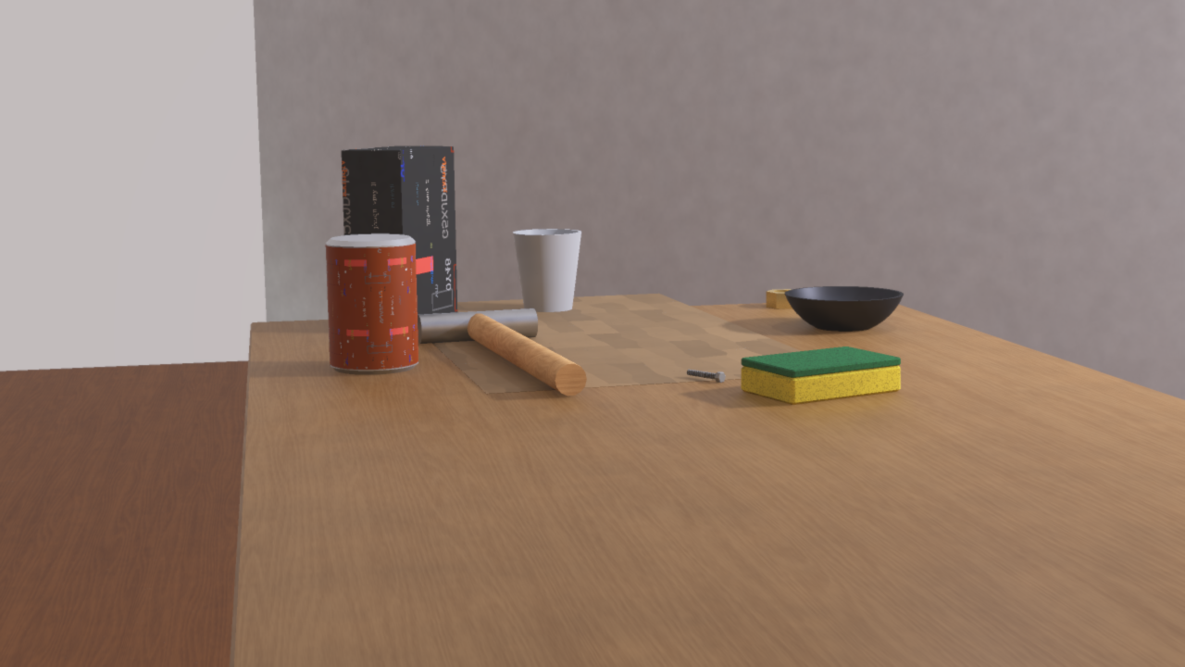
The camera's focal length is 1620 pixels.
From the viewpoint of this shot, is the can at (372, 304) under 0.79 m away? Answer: nope
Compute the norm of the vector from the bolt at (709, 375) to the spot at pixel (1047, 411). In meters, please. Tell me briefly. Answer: It's about 0.27 m.
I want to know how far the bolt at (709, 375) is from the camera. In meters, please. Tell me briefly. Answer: Its depth is about 1.28 m.
